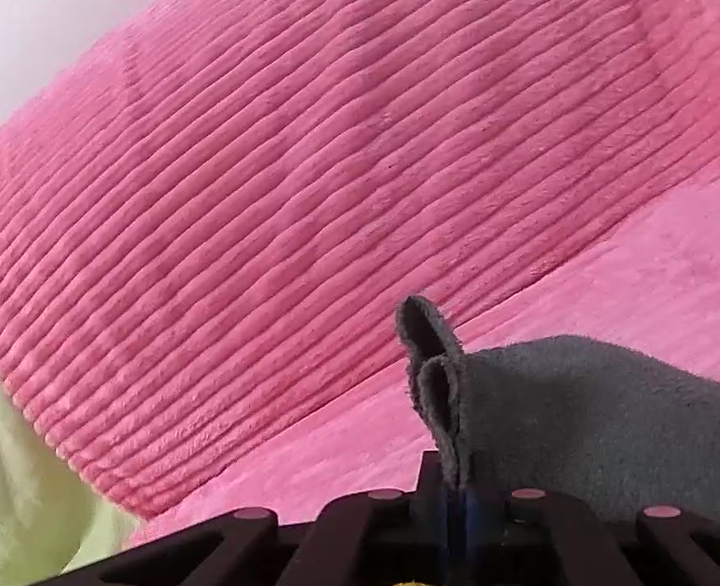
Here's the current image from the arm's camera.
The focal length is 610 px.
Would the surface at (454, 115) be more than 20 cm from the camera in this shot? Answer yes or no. yes
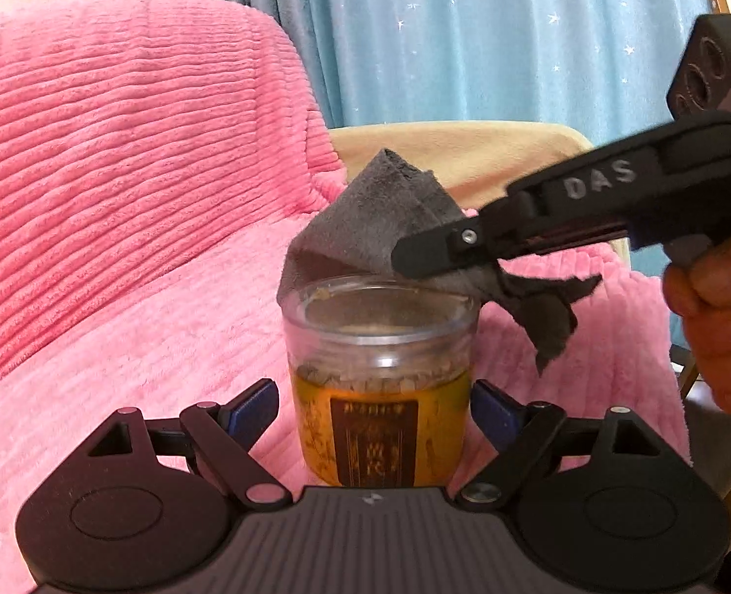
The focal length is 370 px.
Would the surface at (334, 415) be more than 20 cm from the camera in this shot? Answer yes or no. no
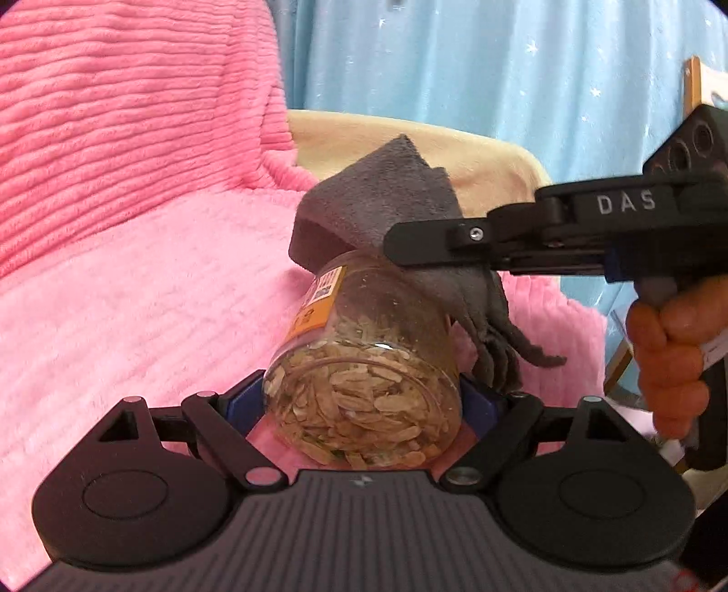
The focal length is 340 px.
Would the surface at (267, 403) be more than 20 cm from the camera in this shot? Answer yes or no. no
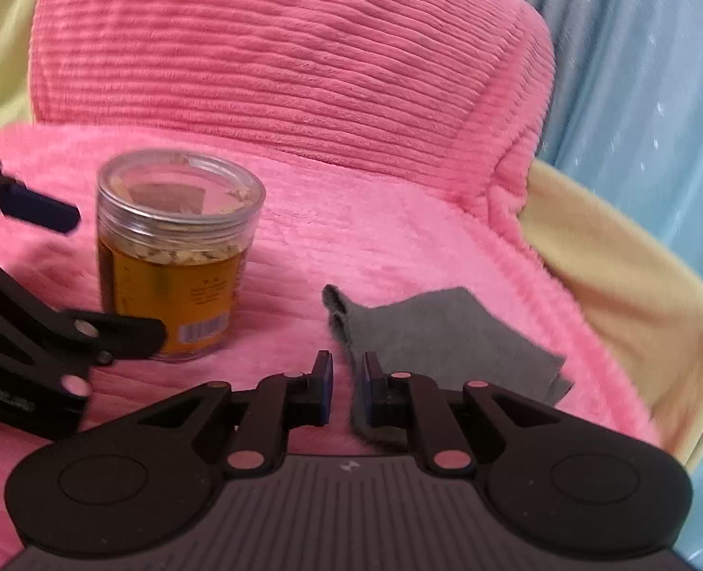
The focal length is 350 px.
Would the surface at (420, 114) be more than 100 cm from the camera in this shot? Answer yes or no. no
